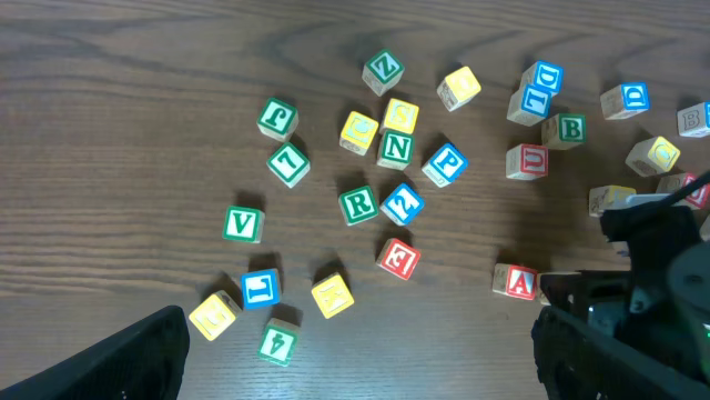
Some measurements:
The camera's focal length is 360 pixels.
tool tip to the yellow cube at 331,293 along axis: 18.8 cm
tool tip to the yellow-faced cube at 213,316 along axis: 16.9 cm
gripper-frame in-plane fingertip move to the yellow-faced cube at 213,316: left by 12.7 cm, then down by 15.9 cm
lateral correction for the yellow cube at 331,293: left
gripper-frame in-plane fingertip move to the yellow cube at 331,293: left by 2.4 cm, then down by 15.0 cm
